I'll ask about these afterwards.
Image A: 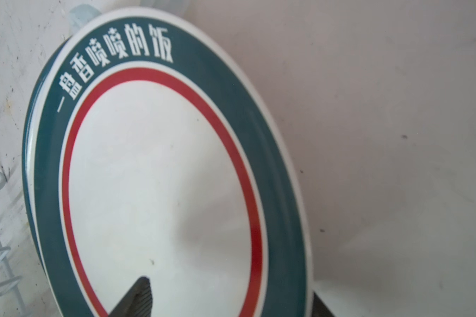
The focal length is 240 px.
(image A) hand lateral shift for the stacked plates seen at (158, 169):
left: 2.8 cm
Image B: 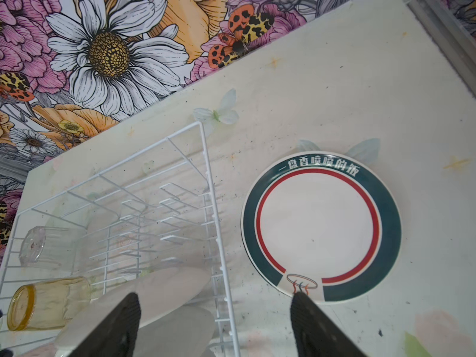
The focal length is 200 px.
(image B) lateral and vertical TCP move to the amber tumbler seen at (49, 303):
left: 27.9 cm, then down: 22.7 cm
